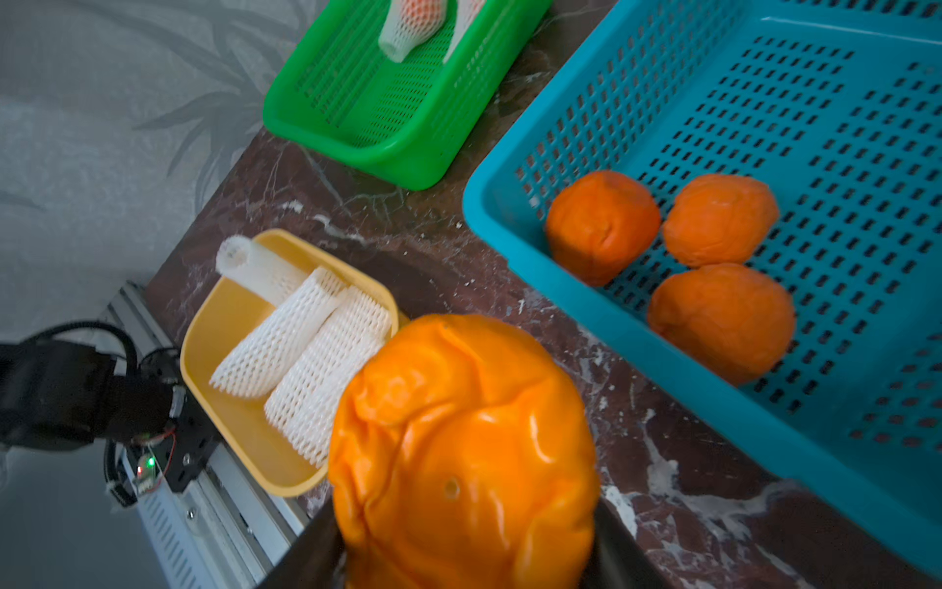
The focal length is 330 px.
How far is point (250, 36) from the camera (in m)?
0.58
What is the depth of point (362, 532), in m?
0.07
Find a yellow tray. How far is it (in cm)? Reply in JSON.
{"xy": [233, 311], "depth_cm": 36.8}
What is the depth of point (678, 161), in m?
0.28
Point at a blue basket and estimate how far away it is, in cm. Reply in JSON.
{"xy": [793, 93], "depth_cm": 25.9}
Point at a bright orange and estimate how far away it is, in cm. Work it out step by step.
Location: (462, 475)
Endpoints: (330, 452), (594, 452)
Span in pixels = 594 - 330 = 264 px
Actual span ~ 5.7 cm
Distance = focal length * actual span / span in pixels = 330 * 5.7 / 264 = 7.1 cm
